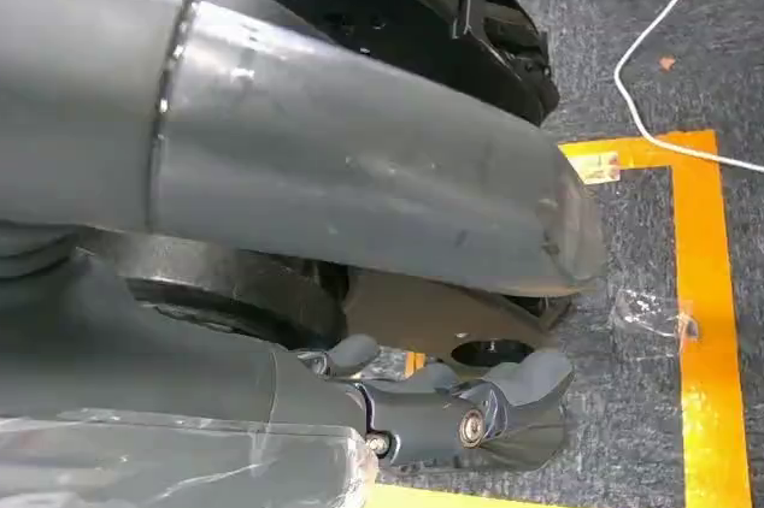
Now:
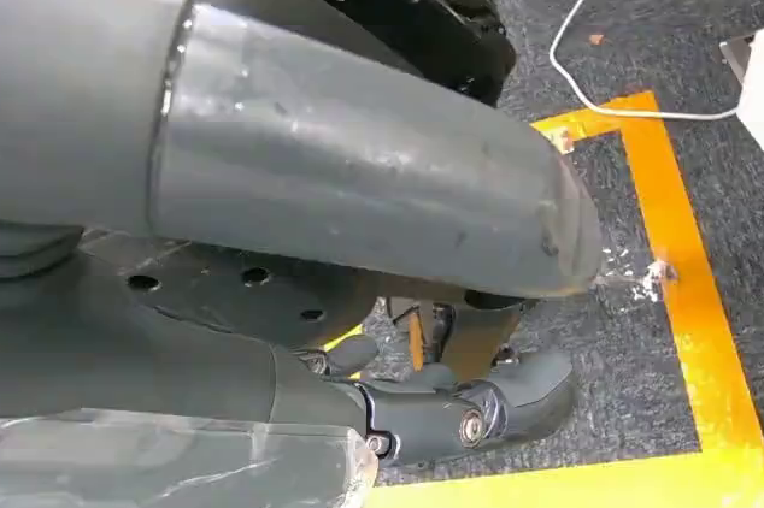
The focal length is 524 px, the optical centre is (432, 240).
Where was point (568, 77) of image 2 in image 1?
[628, 99]
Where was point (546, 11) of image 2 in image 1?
[621, 24]
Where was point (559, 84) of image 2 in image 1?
[618, 106]
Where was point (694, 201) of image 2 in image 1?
[734, 258]
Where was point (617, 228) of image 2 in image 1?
[647, 270]
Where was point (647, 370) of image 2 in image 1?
[647, 425]
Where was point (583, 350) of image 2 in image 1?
[586, 390]
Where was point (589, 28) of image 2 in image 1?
[662, 50]
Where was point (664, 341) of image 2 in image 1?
[671, 399]
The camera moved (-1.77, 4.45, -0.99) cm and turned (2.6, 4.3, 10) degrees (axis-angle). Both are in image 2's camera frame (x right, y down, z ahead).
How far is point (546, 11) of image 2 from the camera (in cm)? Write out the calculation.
Same point in image 1: (621, 24)
Lens distortion: small
Without the rotation = (621, 24) rotated by (-2.6, -4.3, -10) degrees = (538, 31)
Shift in y = 31 − 11 = 20 px
Pixels from centre = 31 − 240 = -209 px
Depth = (focal length × move down − pixels from centre × move ahead) / shift = (524 × 4.45 − (-209) × (-0.99)) / 20 = (2331.8 − 206.91) / 20 = 2124.89 / 20 = 106.2 cm
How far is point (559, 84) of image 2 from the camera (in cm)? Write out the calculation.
Same point in image 1: (618, 106)
Lens distortion: small
Without the rotation = (618, 106) rotated by (-2.6, -4.3, -10) degrees = (550, 108)
Shift in y = 108 − 84 = 24 px
Pixels from centre = 108 − 240 = -132 px
Depth = (focal length × move down − pixels from centre × move ahead) / shift = (524 × 4.45 − (-132) × (-0.99)) / 24 = (2331.8 − 130.68) / 24 = 2201.12 / 24 = 91.7 cm
